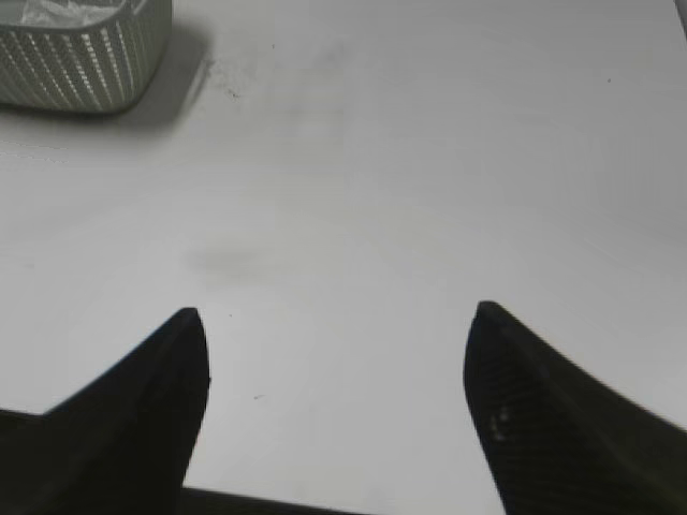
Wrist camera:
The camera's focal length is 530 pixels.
Where along the depth axis is pixel (332,342), counting from the camera?
[a] 22.5 centimeters
[b] 33.5 centimeters

b

Where along the depth axis is pixel (659,145), counting from the camera?
[a] 42.6 centimeters
[b] 63.9 centimeters

a

Where along the depth axis is pixel (267,174), counting from the camera?
[a] 26.0 centimeters
[b] 40.3 centimeters

b

Where along the depth axis is pixel (221,122), counting from the camera?
[a] 78.9 centimeters
[b] 42.8 centimeters

b

Where along the depth axis is pixel (11,245), counting from the camera?
[a] 25.5 centimeters
[b] 36.6 centimeters

b

